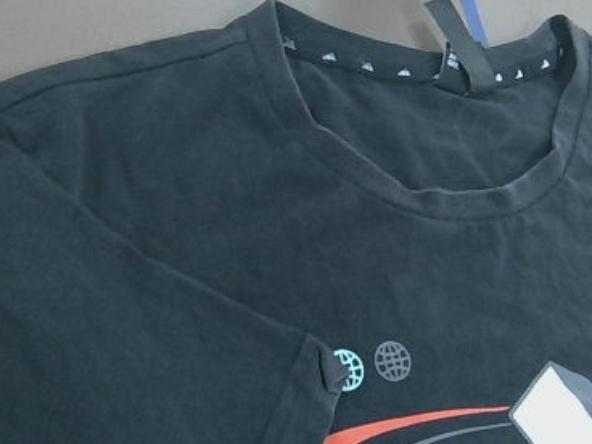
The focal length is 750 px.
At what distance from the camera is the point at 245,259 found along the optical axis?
0.318 meters

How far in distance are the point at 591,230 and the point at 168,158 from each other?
0.223 m

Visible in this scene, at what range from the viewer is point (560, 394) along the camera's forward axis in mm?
341

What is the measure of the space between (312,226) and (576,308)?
0.466ft

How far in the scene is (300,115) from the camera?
0.351 m

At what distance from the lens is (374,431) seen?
30.5 cm

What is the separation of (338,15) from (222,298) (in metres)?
0.174

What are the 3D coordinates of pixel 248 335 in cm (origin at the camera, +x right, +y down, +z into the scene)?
(-1.9, 4.6, 30.4)

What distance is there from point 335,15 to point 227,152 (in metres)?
0.110

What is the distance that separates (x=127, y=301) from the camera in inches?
11.58

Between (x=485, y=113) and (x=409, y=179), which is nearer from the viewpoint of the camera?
(x=409, y=179)

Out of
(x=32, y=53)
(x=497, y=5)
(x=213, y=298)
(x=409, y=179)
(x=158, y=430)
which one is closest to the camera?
(x=158, y=430)

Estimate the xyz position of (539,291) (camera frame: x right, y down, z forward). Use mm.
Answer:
(120, 34, 361)

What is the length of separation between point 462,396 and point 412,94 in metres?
0.158

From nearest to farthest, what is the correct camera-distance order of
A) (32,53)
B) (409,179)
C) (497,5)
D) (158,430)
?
(158,430), (32,53), (409,179), (497,5)

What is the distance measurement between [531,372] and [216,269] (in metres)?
0.154

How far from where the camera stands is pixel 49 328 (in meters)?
0.280

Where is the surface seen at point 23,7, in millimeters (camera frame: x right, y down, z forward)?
(-117, -92, 338)

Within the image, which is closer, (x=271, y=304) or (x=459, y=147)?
(x=271, y=304)

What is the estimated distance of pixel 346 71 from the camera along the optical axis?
380 mm

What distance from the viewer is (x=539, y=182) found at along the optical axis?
387 millimetres

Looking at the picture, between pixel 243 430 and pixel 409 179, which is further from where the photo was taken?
pixel 409 179

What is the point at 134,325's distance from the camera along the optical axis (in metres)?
0.292
